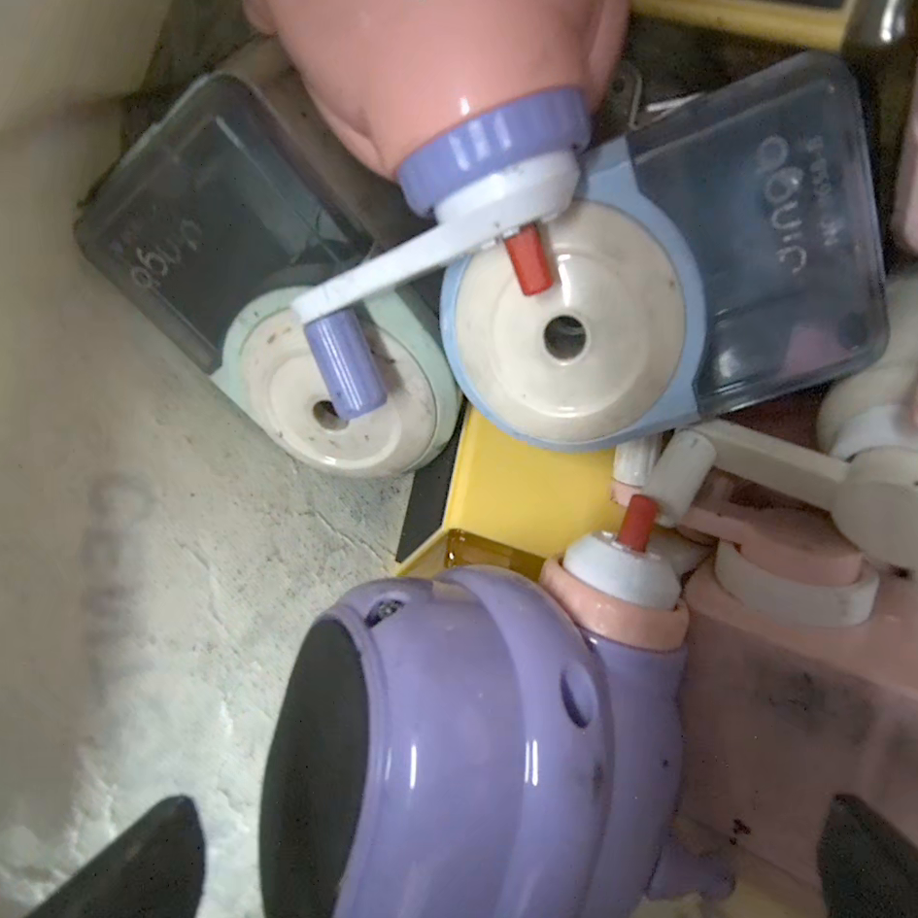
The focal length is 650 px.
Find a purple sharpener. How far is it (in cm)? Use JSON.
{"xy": [472, 776], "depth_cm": 10.5}
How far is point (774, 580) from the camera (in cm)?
14.4
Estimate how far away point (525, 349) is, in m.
0.136
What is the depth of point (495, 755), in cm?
10.7
